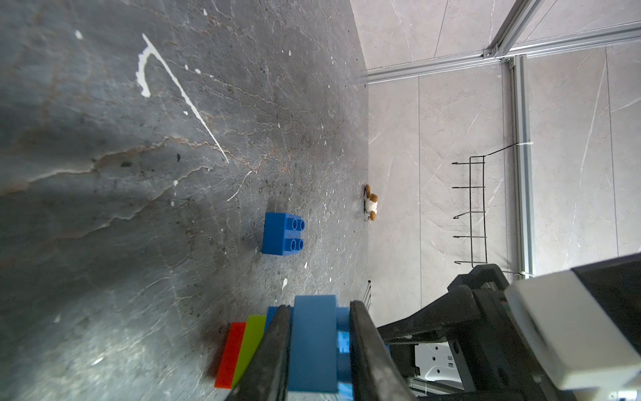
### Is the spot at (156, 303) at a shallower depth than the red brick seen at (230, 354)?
Yes

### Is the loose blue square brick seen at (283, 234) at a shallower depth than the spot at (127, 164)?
No

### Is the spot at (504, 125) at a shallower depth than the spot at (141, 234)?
No

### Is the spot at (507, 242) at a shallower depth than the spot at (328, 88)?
No

